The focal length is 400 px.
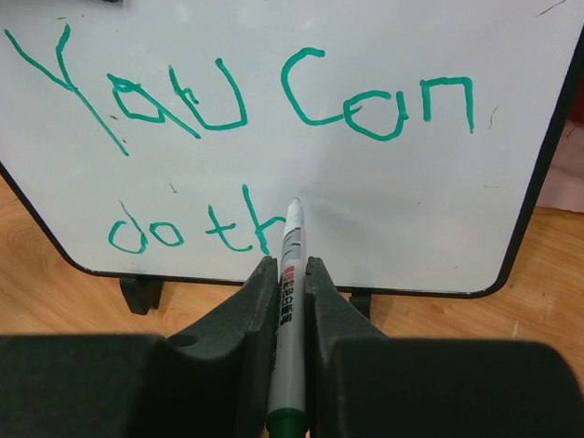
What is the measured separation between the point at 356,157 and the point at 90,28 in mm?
134

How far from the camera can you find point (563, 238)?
0.877 feet

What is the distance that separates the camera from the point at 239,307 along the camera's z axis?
9.6 cm

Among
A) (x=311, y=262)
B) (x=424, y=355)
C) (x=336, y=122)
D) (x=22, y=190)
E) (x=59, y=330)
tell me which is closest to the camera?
(x=424, y=355)

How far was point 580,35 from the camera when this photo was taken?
0.473ft

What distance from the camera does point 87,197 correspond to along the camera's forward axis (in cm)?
25.2

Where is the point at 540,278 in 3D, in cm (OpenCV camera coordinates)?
(17.0, 4.1, 26.3)

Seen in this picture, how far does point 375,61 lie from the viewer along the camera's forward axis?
0.165 meters

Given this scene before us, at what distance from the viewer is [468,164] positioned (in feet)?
0.621

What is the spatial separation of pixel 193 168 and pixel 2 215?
0.816ft

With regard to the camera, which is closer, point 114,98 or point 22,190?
point 114,98

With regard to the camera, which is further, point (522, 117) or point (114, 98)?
point (114, 98)

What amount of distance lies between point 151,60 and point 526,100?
167mm

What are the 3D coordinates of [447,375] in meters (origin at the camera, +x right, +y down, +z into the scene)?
(0.013, 0.013, 0.032)

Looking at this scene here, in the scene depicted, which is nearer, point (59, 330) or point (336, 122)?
point (336, 122)

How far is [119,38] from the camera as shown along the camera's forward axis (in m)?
0.178

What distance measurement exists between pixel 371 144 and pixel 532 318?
0.563ft

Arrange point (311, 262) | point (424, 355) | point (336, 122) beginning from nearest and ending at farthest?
point (424, 355), point (311, 262), point (336, 122)

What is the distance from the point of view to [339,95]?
178 millimetres

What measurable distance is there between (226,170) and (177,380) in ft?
0.627

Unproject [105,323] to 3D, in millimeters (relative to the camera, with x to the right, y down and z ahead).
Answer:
(-143, 80, 314)

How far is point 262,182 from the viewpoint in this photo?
0.221 meters

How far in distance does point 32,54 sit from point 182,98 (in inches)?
2.84
